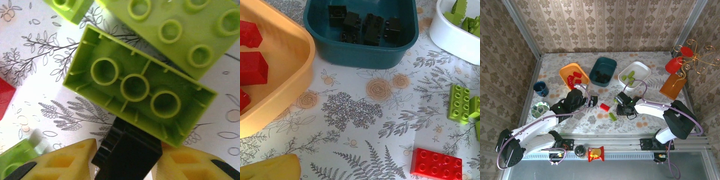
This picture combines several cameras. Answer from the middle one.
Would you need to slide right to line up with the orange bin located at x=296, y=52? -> Nope.
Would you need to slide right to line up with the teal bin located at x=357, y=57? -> Nope.
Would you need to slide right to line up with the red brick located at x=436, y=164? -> Yep.
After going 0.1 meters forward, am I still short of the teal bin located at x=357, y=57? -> Yep.
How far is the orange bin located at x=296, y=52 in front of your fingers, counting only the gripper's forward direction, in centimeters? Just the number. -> 20.4
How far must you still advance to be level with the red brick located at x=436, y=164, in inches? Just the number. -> 4.0
